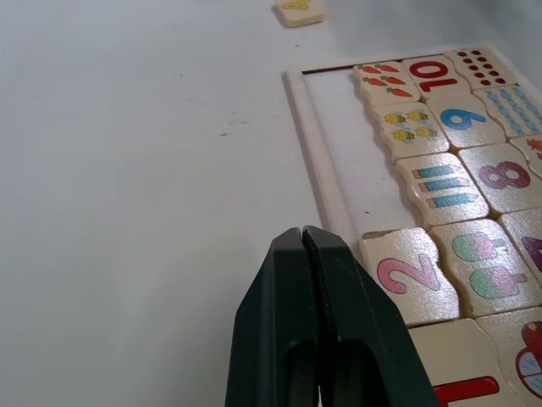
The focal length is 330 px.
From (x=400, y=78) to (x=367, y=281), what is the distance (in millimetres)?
154

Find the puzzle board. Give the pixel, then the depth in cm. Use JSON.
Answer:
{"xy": [298, 102], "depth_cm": 18.7}

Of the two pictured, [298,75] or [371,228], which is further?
[298,75]

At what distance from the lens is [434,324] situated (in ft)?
0.377

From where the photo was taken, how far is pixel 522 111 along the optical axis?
0.558 ft

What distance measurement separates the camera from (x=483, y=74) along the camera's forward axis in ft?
0.614

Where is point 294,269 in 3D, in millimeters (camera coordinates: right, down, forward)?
(5, 15, 73)

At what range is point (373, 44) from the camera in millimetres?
216

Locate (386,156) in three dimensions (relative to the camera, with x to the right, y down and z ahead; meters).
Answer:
(0.055, -0.022, 0.160)

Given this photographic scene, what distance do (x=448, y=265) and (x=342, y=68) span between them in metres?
0.133

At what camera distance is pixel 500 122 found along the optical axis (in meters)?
0.166

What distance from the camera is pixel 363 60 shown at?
20.6 centimetres

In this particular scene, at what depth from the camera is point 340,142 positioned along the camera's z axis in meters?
0.168

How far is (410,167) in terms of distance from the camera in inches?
5.99

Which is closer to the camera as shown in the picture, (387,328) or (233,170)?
(387,328)

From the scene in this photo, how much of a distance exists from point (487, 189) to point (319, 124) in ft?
0.276

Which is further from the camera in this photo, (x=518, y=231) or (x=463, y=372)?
(x=518, y=231)
